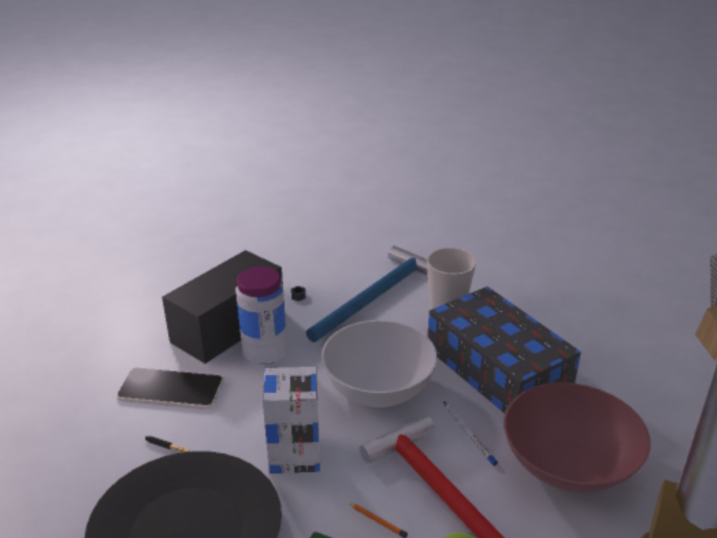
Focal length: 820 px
The distance separating the bowl at x=379, y=362 and point x=487, y=327 is roughly 18 cm.
Looking through the camera, the bowl at x=379, y=362 is about 128 cm away.
The distance from the hammer at x=371, y=292 to the jar at x=262, y=315 is 25 cm.
The estimated depth of the phone at x=170, y=388 from the camera is 123 cm.
Comparing the jar at x=262, y=315 with the hammer at x=371, y=292, the nearer to the camera is the jar.
Taking depth into account, the phone at x=170, y=388 and point x=504, y=59 are 167 cm apart.
The estimated depth of point x=564, y=470 from the camera is 110 cm.
